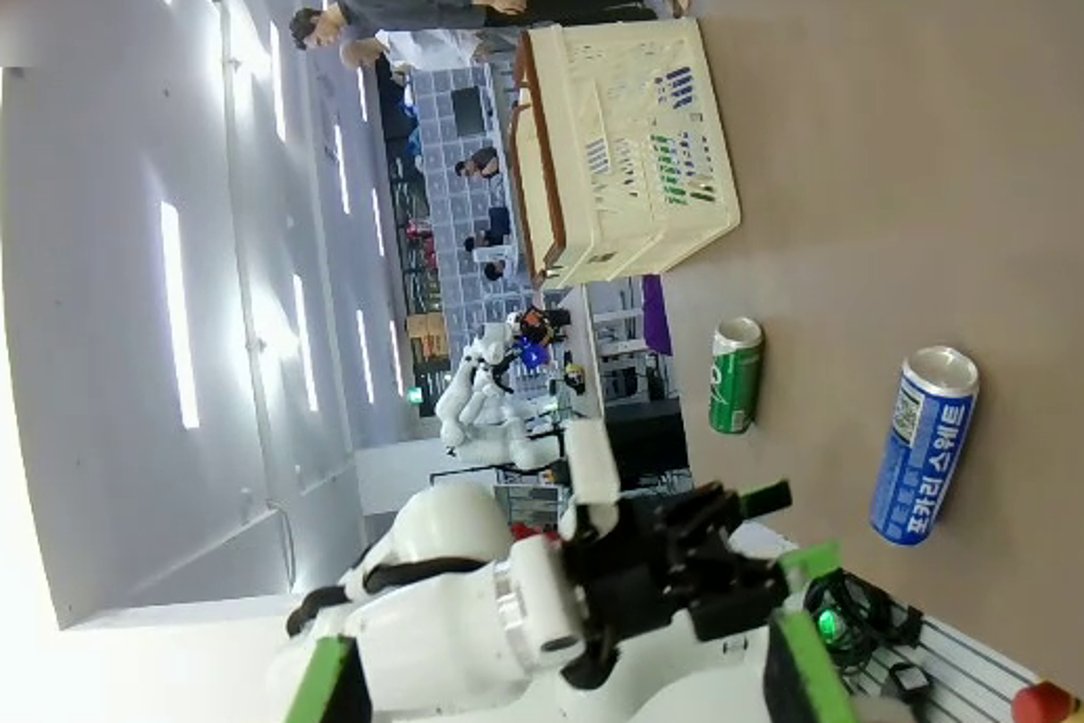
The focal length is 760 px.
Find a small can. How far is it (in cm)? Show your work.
Pixel: (739, 340)
Edge pixels: (731, 433), (739, 320)
Size in pixels = √((739 − 731)² + (433 − 320)²) = 113 px
True size ≈ 13.0 cm
Depth = focal length × true size ÷ size in pixels = 760 × 13.0 ÷ 113 = 87.4 cm
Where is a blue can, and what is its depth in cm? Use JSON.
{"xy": [938, 382], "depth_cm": 41.0}
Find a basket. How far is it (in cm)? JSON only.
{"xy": [625, 187], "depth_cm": 77.1}
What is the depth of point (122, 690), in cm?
180.1
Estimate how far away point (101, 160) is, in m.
2.444
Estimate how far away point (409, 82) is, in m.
5.448
